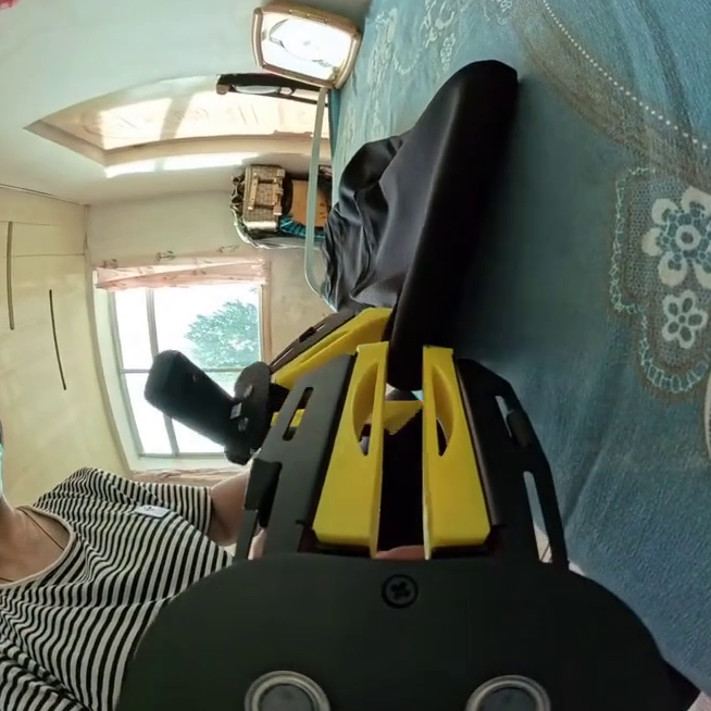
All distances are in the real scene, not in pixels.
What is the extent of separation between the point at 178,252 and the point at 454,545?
4395 millimetres

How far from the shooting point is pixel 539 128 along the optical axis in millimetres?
148

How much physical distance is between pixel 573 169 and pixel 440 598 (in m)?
0.210

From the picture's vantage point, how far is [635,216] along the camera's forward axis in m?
0.098

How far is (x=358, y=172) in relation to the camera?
557 millimetres

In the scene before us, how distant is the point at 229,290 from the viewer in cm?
394.7

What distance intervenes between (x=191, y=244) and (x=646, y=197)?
4.316 m

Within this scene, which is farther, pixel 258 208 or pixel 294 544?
pixel 258 208

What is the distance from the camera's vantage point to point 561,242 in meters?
0.143

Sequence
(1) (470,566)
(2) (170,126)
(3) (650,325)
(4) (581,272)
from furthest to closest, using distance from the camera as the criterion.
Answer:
(2) (170,126), (4) (581,272), (3) (650,325), (1) (470,566)

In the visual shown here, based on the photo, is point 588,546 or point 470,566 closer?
point 470,566

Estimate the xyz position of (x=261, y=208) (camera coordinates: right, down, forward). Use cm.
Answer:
(-95.1, -141.8, 274.2)

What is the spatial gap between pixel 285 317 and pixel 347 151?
10.679ft

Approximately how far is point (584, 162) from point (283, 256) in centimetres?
397.9

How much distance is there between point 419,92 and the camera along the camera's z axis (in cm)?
36.7

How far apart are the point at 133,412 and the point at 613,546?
589.1 centimetres

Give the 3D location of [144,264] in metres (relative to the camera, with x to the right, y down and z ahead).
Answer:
(-2.817, -1.165, 3.444)

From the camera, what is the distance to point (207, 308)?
399.5 cm

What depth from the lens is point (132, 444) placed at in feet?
14.706

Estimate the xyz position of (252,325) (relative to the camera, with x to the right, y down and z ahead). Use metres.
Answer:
(-1.451, -0.415, 4.191)

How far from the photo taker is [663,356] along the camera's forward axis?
0.285 feet

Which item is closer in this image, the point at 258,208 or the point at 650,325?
the point at 650,325

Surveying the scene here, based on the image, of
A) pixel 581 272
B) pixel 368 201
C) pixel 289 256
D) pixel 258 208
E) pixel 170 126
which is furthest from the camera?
pixel 289 256
